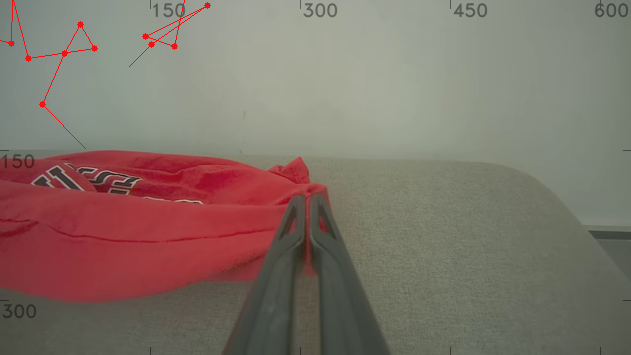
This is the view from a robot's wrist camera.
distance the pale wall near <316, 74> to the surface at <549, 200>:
39 cm
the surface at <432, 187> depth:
31 cm
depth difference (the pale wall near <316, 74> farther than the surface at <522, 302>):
21 cm
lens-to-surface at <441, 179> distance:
33 cm
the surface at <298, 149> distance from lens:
52 cm
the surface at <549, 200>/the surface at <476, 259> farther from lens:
The surface at <549, 200>
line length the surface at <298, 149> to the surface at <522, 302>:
43 cm
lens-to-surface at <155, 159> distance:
31 cm
